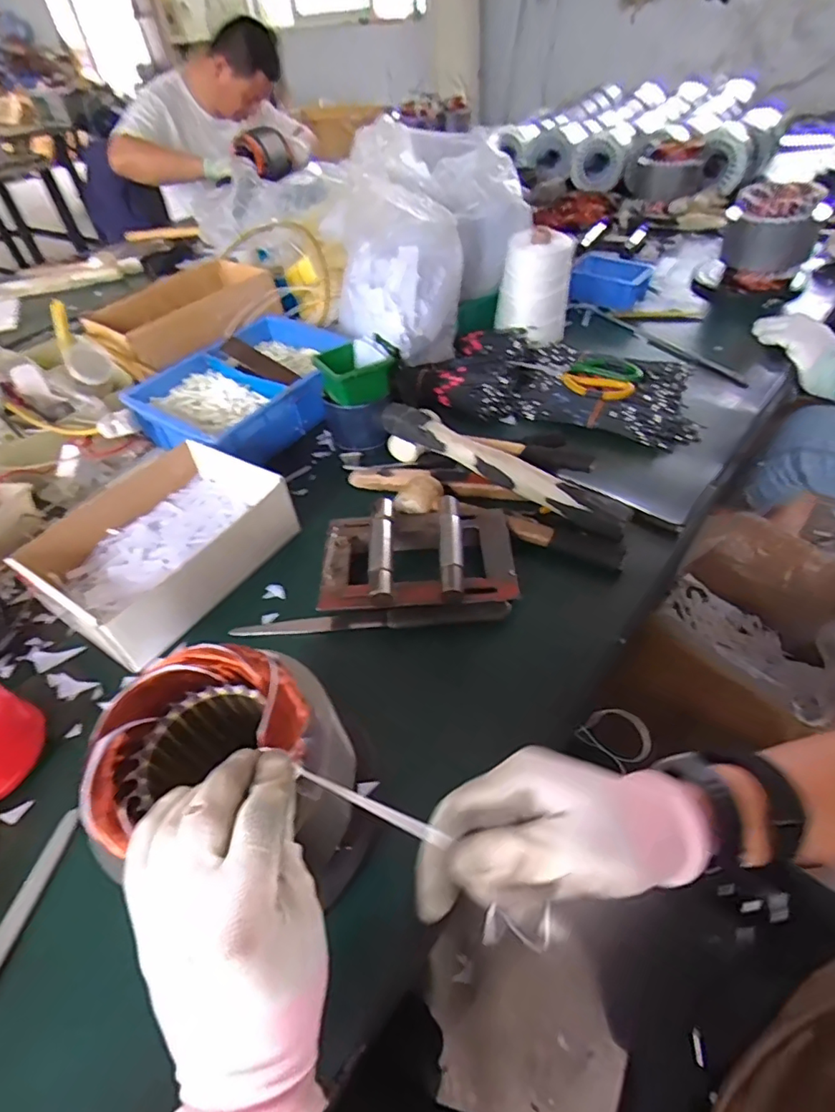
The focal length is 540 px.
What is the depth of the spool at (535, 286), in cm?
88.0
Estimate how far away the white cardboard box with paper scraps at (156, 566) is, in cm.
61.4
